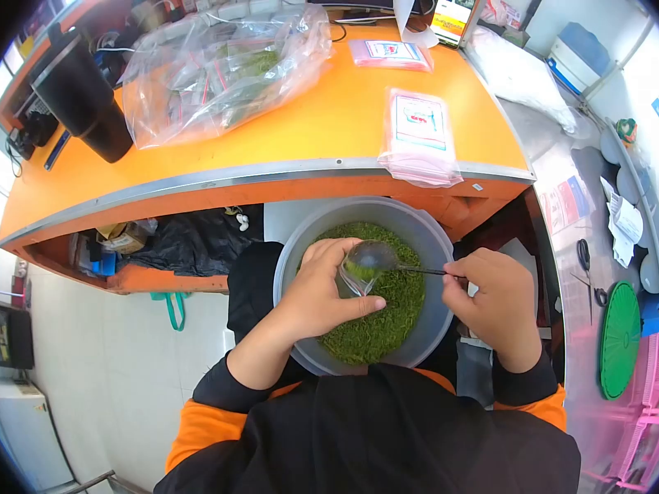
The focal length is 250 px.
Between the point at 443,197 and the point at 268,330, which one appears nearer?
the point at 268,330

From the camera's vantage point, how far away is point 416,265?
41.2 centimetres

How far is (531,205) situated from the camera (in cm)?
31.3

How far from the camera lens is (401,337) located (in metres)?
0.38

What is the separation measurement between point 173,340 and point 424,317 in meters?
1.19

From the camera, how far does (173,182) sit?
0.27 metres

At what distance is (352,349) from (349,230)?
0.21 meters

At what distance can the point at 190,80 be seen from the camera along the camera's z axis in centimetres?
23.3

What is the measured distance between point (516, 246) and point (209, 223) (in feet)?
3.66

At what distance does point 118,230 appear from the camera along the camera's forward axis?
775 millimetres

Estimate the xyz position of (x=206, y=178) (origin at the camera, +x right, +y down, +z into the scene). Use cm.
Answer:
(-14.7, -8.1, 26.8)

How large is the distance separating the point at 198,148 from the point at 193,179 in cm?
4.1

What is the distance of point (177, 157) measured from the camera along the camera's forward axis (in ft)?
0.88

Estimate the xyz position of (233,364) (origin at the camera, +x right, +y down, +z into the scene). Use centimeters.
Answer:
(-10.8, 13.1, 24.7)

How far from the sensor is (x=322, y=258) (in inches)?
10.10

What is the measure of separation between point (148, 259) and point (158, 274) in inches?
3.81

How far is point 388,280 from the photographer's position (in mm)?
432

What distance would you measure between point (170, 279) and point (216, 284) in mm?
257

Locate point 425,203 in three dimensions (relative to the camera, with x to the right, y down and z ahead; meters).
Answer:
(0.143, -0.066, 0.355)
